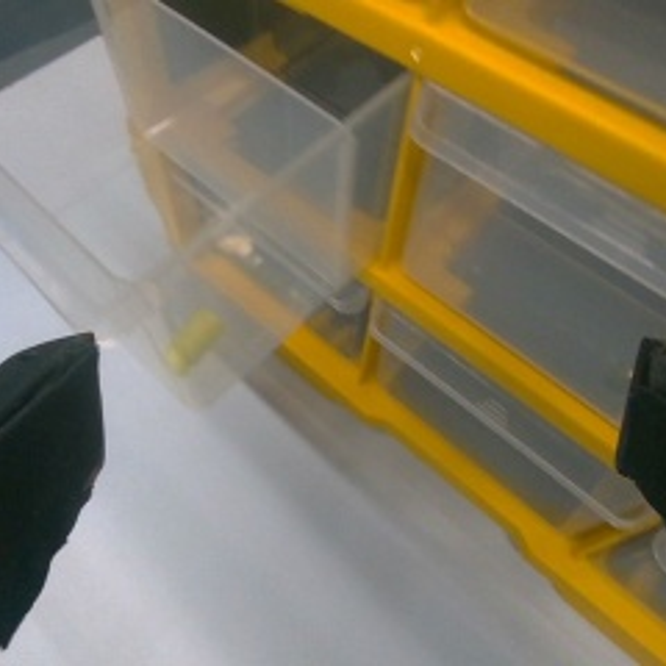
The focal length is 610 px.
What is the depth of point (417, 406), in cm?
27.8
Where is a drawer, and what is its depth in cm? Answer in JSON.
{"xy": [575, 492], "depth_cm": 20.5}
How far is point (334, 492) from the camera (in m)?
0.298
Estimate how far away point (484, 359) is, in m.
0.205
